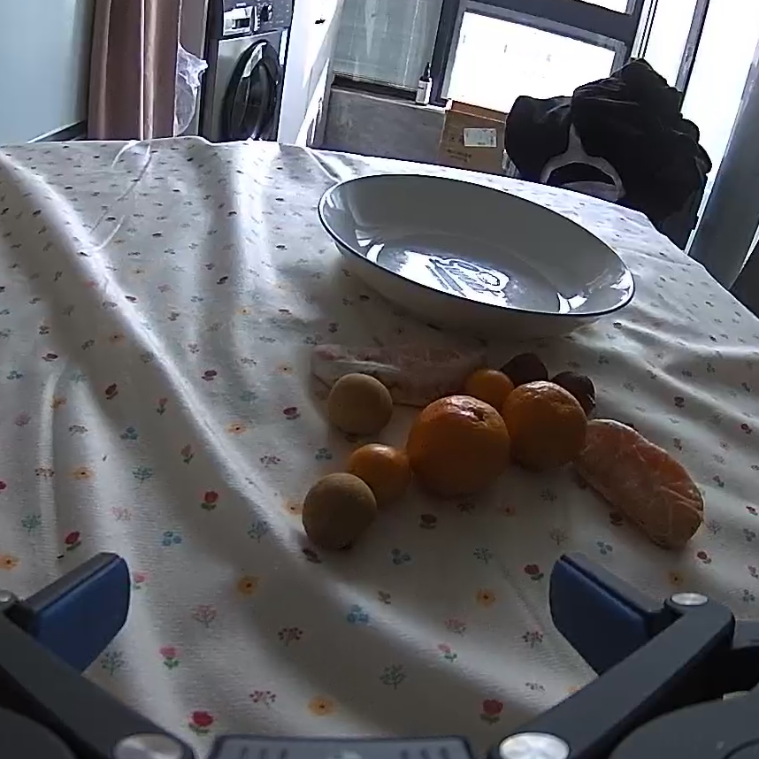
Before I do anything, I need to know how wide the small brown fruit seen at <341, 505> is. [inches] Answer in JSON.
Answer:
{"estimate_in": 1.1}
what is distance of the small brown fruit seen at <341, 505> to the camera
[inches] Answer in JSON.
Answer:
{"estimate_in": 9.0}
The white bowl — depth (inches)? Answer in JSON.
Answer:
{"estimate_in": 17.6}
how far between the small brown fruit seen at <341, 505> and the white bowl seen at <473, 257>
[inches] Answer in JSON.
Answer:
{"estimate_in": 10.8}
